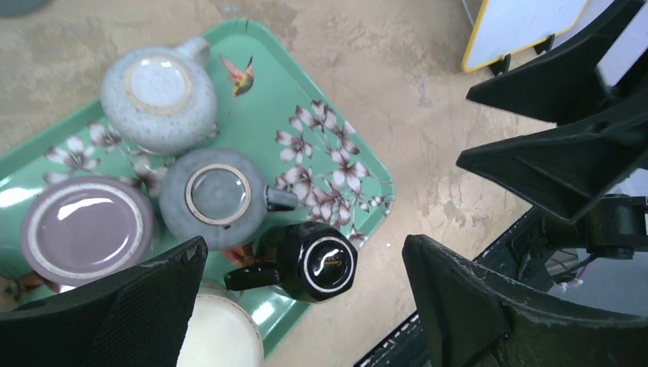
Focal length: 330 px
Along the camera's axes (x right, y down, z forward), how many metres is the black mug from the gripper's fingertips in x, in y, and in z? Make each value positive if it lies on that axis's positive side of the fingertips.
(-0.011, 0.033, 0.126)

